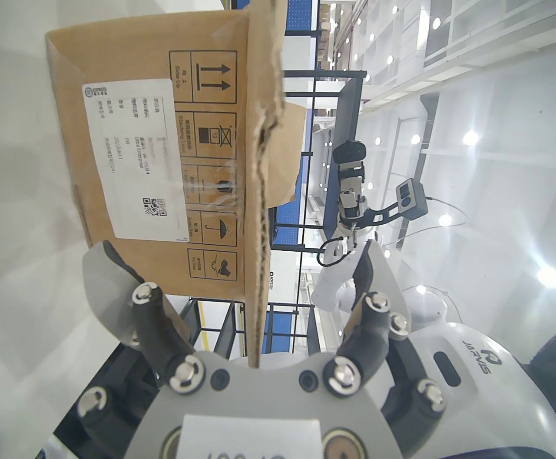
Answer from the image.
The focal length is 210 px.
Can you tell how far the spot at pixel (213, 46) is from the camera? (Unit: feet) Just the number. 0.4
Is it the spot at pixel (413, 57) or the spot at pixel (379, 42) that's farther from the camera? spot at pixel (379, 42)
Depth of the spot at pixel (167, 26) from the viewer? (Unit: feet) Just the number. 0.4
When you look at this picture and think about how far things are from the camera, which would you say is nearer, the spot at pixel (317, 144) or the spot at pixel (190, 228)? spot at pixel (190, 228)
Could you check if the spot at pixel (476, 131) is closer to the camera than 5 ft? True or false? false
